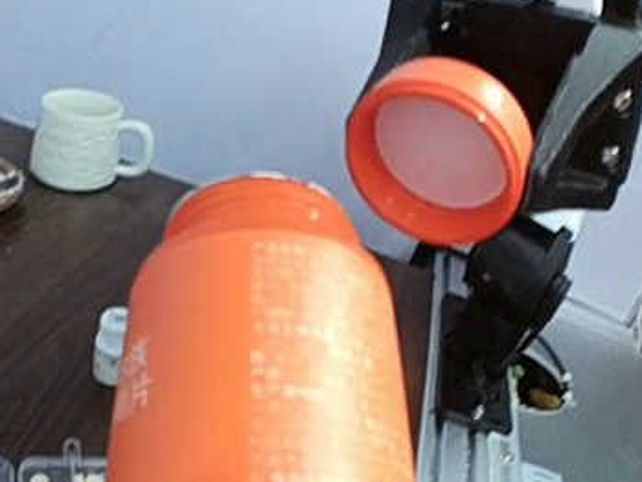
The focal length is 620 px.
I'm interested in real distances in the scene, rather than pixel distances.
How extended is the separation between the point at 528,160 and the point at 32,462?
1.062 ft

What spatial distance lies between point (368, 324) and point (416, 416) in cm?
40.8

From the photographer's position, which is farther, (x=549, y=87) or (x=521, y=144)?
(x=549, y=87)

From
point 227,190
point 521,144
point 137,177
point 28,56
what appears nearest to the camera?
point 227,190

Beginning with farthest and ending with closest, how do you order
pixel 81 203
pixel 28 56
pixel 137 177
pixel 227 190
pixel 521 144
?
pixel 28 56
pixel 137 177
pixel 81 203
pixel 521 144
pixel 227 190

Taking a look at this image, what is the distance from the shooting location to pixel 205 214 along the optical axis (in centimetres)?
11.2

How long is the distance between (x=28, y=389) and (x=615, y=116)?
0.380m

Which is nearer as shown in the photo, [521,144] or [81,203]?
[521,144]

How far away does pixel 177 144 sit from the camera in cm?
76.9

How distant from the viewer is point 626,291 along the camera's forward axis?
0.737m

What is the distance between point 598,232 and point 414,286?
0.832ft

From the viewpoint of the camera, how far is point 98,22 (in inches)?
28.50

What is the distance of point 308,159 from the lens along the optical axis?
74.4 cm

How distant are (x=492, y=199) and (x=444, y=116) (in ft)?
0.084

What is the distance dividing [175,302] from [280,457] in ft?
0.107

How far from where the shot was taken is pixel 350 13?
66.5cm

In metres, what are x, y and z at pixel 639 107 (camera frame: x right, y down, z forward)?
(0.111, -0.046, 0.195)

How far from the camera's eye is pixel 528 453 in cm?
47.8

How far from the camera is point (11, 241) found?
517mm

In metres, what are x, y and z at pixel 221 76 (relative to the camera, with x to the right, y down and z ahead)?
(-0.117, -0.199, 0.724)

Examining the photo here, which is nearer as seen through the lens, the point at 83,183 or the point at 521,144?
the point at 521,144

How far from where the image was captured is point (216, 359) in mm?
87

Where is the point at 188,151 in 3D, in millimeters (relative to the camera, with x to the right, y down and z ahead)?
(-167, -114, 770)
